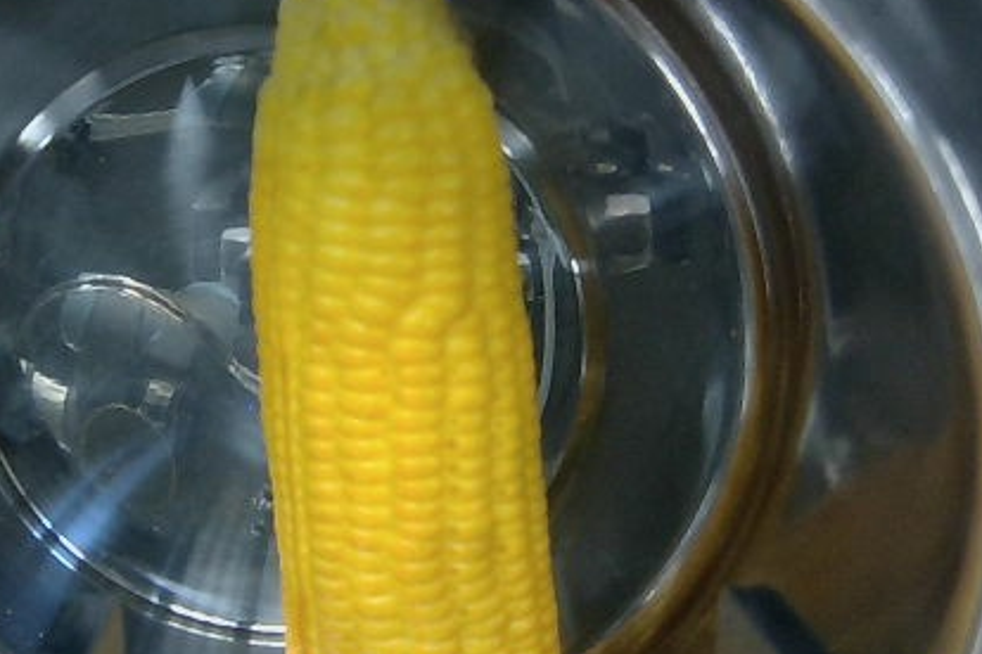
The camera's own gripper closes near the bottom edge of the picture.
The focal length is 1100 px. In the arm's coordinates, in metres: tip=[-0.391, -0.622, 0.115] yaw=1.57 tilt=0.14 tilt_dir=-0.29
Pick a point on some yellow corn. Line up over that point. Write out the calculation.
Yellow corn: at (392, 311)
Going straight down, the gripper lands at: (407, 561)
Error right in the picture ≈ -0.003 m
Error up in the picture ≈ 0.042 m
Picture right, in the arm's axes = (cos(yaw), sin(yaw)) = (cos(1.57), sin(1.57)) = (0.001, 1.000)
Picture up, in the arm's axes = (-sin(yaw), cos(yaw)) = (-1.000, 0.001)
Move = error right × picture right + error up × picture up = -0.003 × (0.001, 1.000) + 0.042 × (-1.000, 0.001) = (-0.042, -0.003) m
New position = tip + move = (-0.391, -0.622) + (-0.042, -0.003) = (-0.433, -0.625) m
Length of the move = √((-0.042)² + (-0.003)²) = 0.042 m
Already lined up (within 0.02 m)? 0.042 ≥ 0.02, so no
